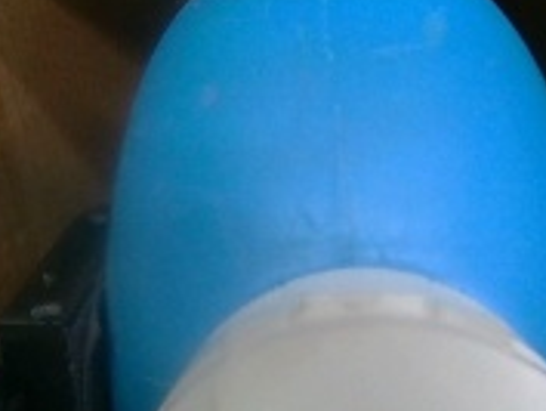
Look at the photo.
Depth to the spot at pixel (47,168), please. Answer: I'd estimate 9.0 cm.
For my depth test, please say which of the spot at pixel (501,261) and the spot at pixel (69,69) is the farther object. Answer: It would be the spot at pixel (69,69).
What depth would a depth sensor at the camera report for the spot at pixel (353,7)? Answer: 8.1 cm.
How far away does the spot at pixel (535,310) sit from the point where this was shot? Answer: Depth: 7.2 cm.
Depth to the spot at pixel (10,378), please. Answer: It's about 7.1 cm away.
